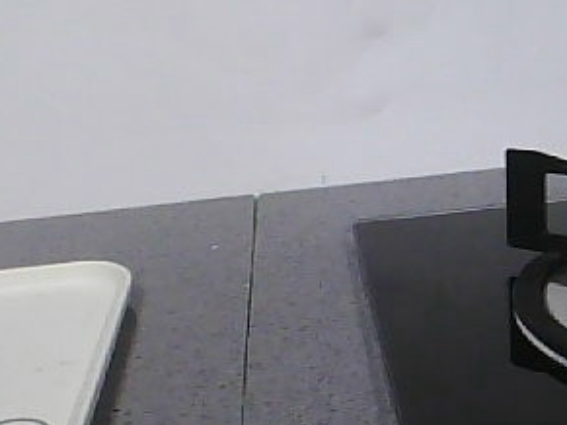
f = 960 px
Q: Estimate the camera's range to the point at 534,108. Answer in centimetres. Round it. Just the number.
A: 67
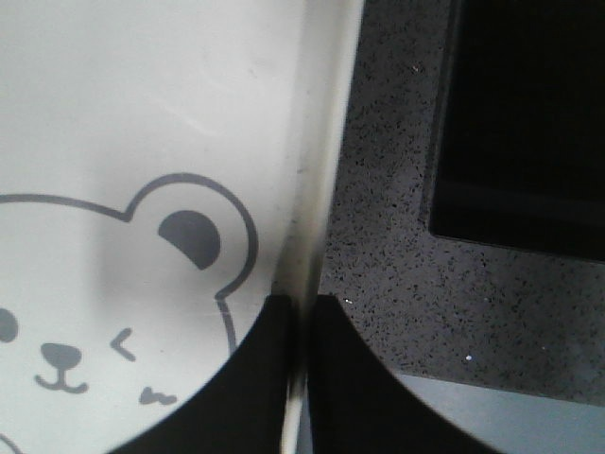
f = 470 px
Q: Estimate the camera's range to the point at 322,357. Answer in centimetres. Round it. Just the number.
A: 9
